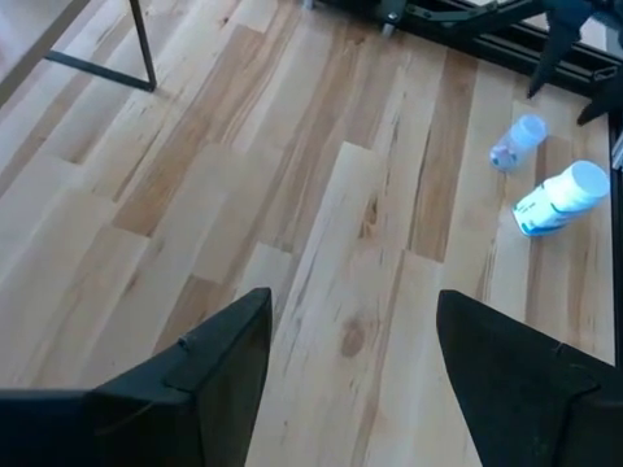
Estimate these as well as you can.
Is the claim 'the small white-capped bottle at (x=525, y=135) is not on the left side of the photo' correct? Yes
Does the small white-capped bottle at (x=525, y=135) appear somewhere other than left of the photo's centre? Yes
